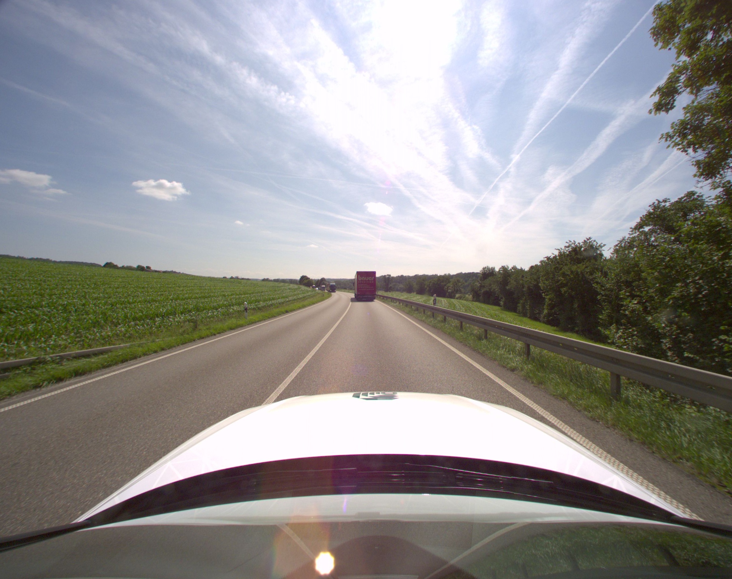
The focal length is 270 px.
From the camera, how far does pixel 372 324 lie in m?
11.9

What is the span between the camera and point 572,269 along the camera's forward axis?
2576cm

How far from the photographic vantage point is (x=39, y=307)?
15.6 m

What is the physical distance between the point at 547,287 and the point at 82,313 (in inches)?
1630

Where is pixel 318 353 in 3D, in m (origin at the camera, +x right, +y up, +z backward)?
(-1.27, -1.56, -6.59)

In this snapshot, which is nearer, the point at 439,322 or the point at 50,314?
the point at 439,322

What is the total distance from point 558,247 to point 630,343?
3305 centimetres

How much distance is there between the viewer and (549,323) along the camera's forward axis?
36627mm

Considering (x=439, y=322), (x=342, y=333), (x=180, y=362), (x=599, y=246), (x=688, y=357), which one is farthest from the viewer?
(x=599, y=246)

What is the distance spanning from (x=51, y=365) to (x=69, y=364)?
288 millimetres

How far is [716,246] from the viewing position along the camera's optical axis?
4715 millimetres

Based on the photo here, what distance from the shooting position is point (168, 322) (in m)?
15.7

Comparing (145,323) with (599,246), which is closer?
(145,323)

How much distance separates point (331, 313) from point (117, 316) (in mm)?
12164

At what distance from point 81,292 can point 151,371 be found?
2922 centimetres

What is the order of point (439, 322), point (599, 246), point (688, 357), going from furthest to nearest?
1. point (599, 246)
2. point (439, 322)
3. point (688, 357)

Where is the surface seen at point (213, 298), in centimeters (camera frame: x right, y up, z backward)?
(-1914, -122, -3322)

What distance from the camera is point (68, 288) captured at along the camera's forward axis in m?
26.0

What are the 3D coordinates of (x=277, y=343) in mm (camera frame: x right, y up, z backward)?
(-2745, -1614, -8011)

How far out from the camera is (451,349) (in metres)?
6.79

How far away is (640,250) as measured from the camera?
5.80 meters

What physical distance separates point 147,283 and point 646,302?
5297cm

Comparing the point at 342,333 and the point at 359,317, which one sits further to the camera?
the point at 359,317
